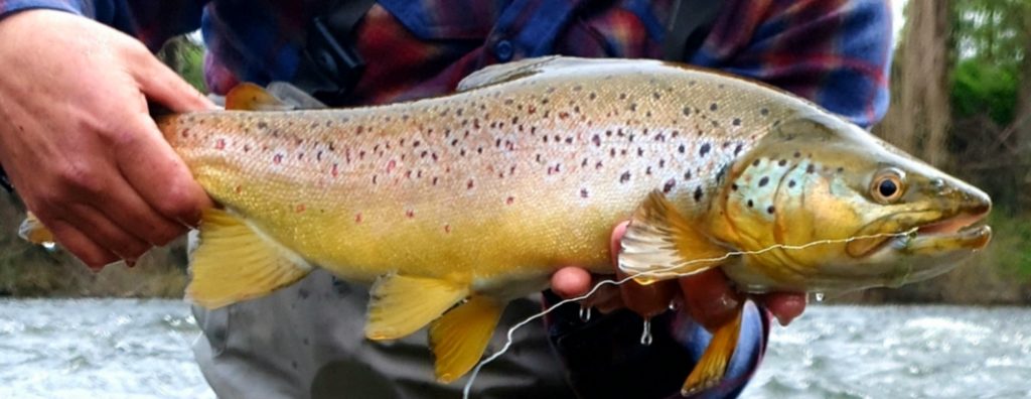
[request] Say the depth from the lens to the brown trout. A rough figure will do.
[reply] ~47 inches
